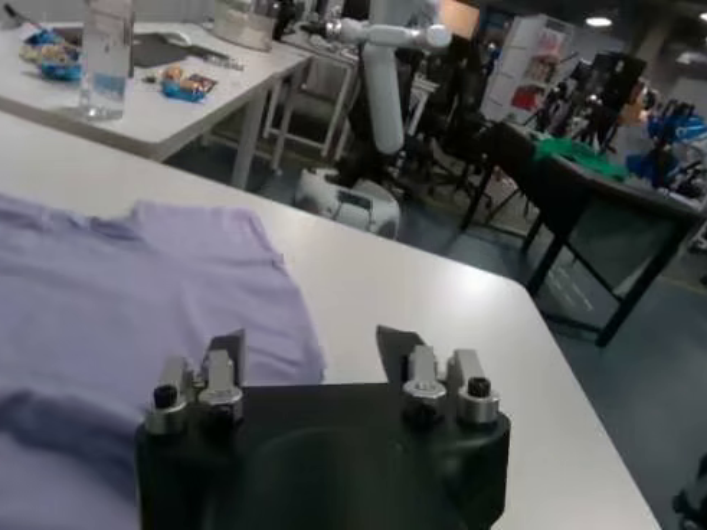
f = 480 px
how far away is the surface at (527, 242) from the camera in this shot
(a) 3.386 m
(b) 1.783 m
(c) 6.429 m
a
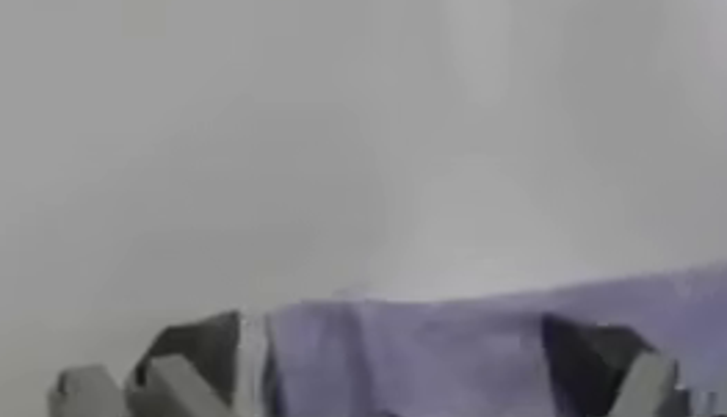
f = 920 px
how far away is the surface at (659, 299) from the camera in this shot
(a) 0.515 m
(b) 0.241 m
b
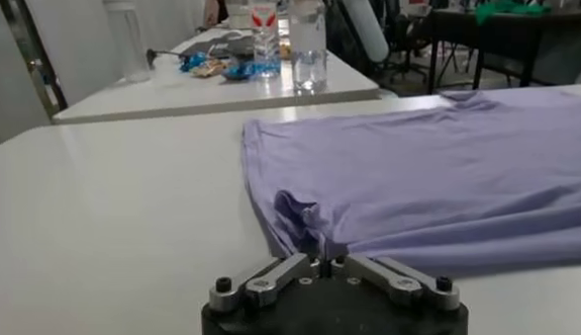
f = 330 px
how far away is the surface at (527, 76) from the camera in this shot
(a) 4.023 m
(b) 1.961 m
b
